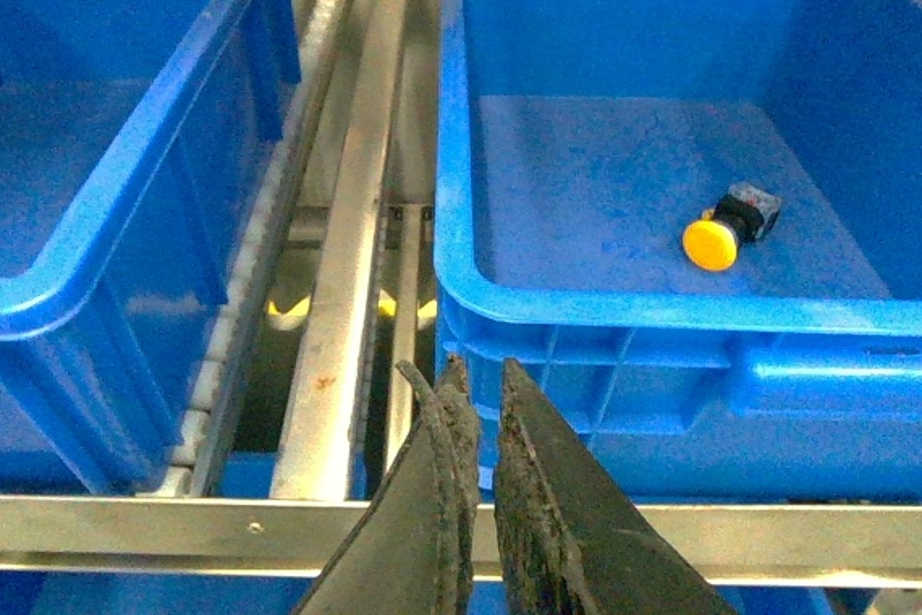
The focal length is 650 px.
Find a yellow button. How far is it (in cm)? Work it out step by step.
Pixel: (710, 241)
Edges: (683, 246), (736, 246)
Span in pixels = 736 - 683 = 53 px
True span ~ 3.7 cm
Depth = focal length * true span / span in pixels = 650 * 3.7 / 53 = 45.4 cm
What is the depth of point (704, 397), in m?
0.258
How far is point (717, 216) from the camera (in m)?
0.491
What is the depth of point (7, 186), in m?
0.566
